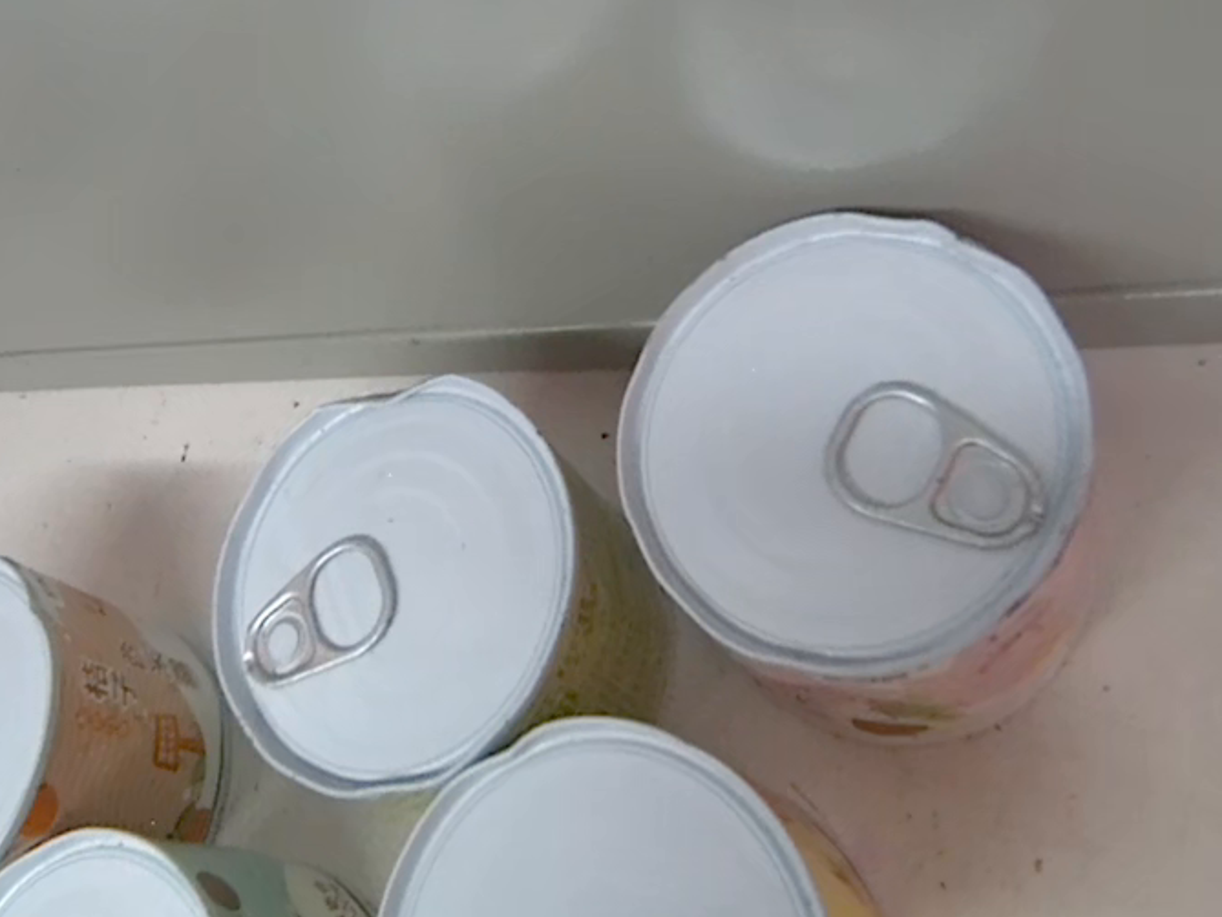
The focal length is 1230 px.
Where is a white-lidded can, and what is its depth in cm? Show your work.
Location: (859, 415)
Edges: (620, 476), (1093, 476)
Span in pixels = 1093 - 620 = 473 px
Physical span ≈ 7.4 cm
Distance = focal length × physical span / span in pixels = 1230 × 7.4 / 473 = 19.2 cm
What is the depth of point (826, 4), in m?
0.173
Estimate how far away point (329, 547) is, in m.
0.234
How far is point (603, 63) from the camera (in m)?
0.193
